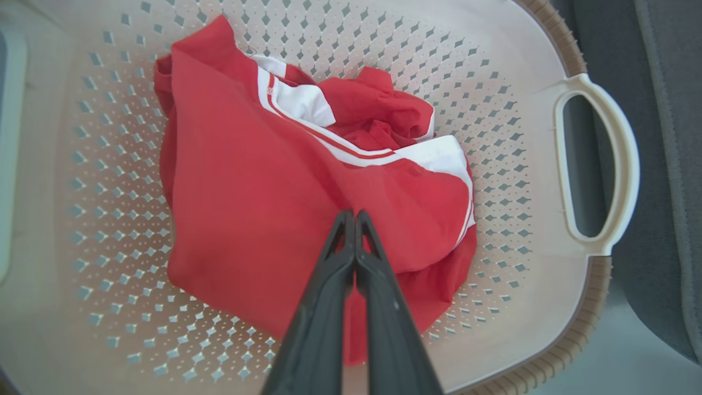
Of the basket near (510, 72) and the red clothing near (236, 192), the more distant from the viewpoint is the basket.
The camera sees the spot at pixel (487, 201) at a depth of 8.5in.
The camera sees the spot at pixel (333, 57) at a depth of 8.8in.
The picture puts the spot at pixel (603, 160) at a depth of 12.1in.
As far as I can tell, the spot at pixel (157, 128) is 7.2in from the camera.
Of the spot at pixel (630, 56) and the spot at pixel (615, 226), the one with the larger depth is the spot at pixel (630, 56).
